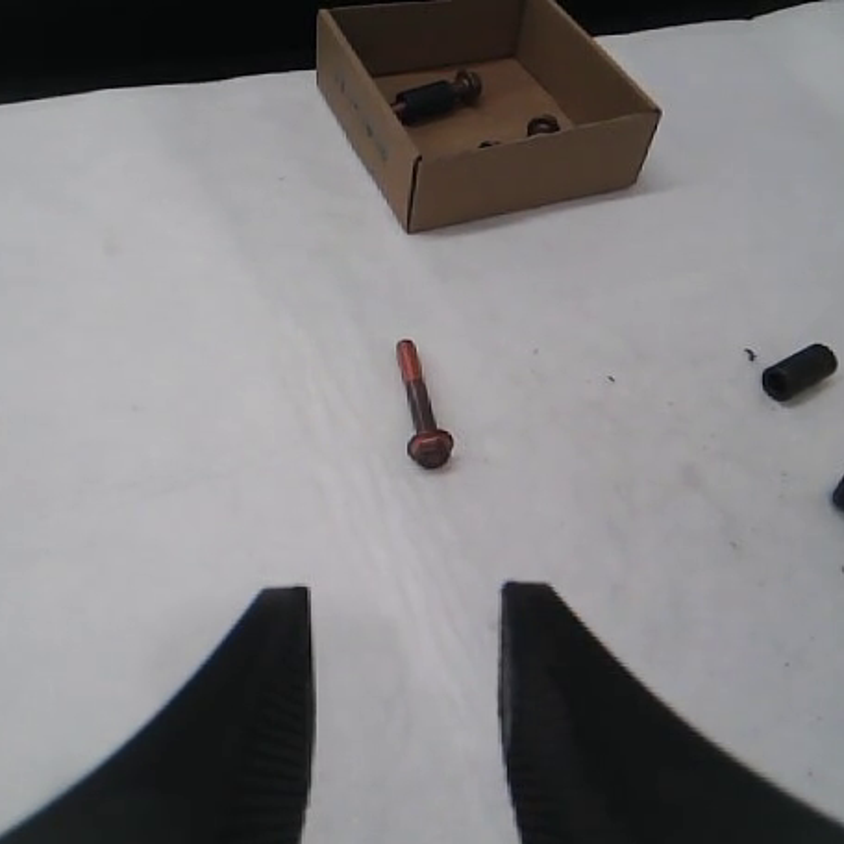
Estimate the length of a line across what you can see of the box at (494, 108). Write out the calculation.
Physical size ≈ 17.6 cm
Edge pixels: (339, 124), (647, 94)
Size in the image = √((647 − 339)² + (124 − 94)²) = 309 px
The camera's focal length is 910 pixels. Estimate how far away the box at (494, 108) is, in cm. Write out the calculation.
Depth = focal length × physical size ÷ size in the image = 910 × 17.6 ÷ 309 = 51.8 cm
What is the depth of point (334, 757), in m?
0.31
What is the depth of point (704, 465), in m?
0.41
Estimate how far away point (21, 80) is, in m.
0.55
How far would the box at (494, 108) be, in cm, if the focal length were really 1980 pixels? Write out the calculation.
Depth = focal length × physical size ÷ size in the image = 1980 × 17.6 ÷ 309 = 112.8 cm
